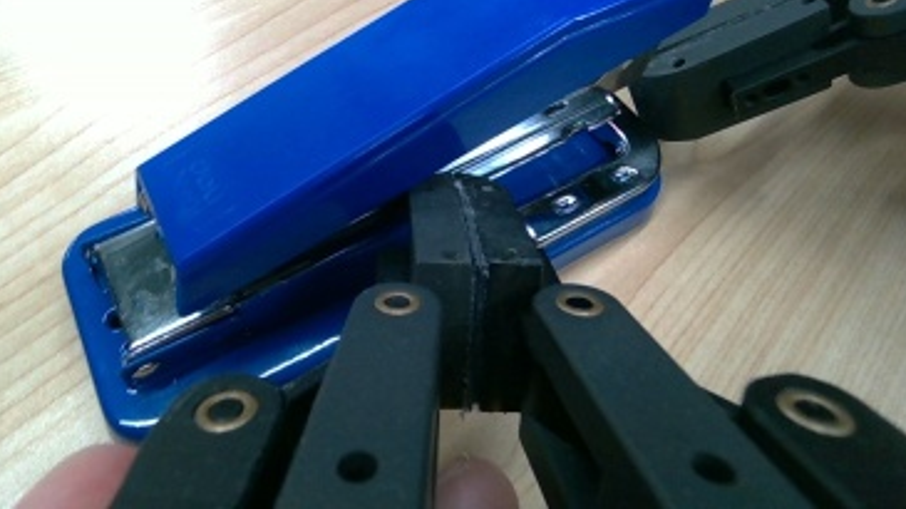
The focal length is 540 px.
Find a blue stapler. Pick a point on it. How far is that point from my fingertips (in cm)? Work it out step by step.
Where the fingertips would meet: at (447, 220), depth ~ 11.2 cm
Blue stapler: at (214, 279), depth ~ 8.4 cm
Ahead = object depth - fingertip depth = 8.4 - 11.2 = -2.8 cm
Right of the fingertips ~ -3.9 cm
Down from the fingertips ~ 0.9 cm
Distance = sqrt(ahead**2 + right**2 + down**2) = sqrt((-2.8)**2 + (-3.9)**2 + 0.9**2) = 4.9 cm
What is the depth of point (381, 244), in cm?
9.6
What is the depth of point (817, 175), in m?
0.150
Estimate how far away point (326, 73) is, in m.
0.091
